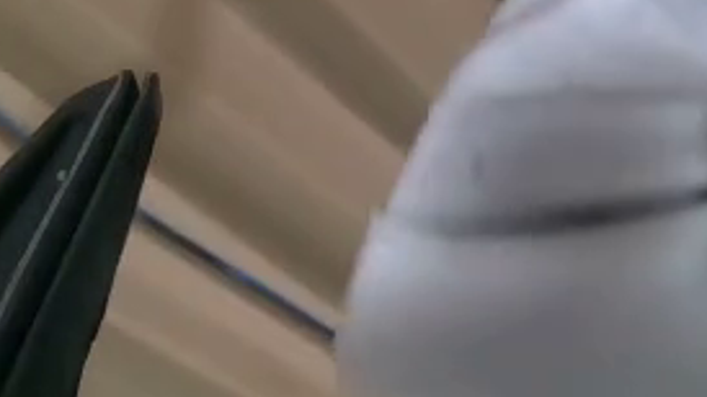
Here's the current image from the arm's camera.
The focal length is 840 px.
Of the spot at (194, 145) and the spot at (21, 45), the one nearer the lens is the spot at (21, 45).
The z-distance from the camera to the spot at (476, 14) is 89.1cm.
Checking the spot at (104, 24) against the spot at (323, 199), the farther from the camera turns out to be the spot at (323, 199).
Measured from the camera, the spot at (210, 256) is 85.6cm away.
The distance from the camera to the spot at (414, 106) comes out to 94.6cm.
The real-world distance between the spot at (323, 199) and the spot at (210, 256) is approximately 15.6cm.
